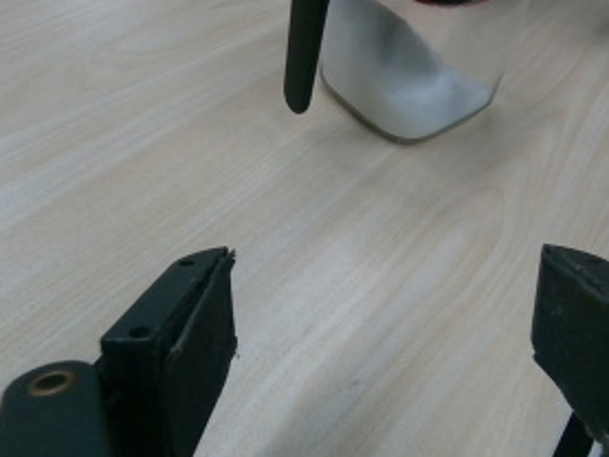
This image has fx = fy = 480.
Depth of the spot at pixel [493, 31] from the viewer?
19.4 cm.
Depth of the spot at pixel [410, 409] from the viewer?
14.4 cm.
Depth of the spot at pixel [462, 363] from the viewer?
15.3 cm.
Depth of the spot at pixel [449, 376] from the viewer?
15.0 cm.
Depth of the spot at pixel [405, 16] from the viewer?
17.8 cm.
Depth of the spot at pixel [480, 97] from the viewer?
22.6 cm.
